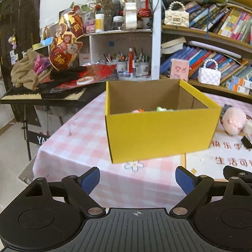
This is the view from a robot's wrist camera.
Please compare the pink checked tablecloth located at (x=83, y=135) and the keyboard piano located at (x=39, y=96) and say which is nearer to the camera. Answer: pink checked tablecloth
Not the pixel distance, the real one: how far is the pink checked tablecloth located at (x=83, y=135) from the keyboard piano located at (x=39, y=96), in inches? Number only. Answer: 19.8
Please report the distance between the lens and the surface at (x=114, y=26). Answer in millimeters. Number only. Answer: 745
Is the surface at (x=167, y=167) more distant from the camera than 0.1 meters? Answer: yes
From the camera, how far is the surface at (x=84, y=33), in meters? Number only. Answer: 0.771
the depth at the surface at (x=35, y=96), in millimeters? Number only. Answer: 700
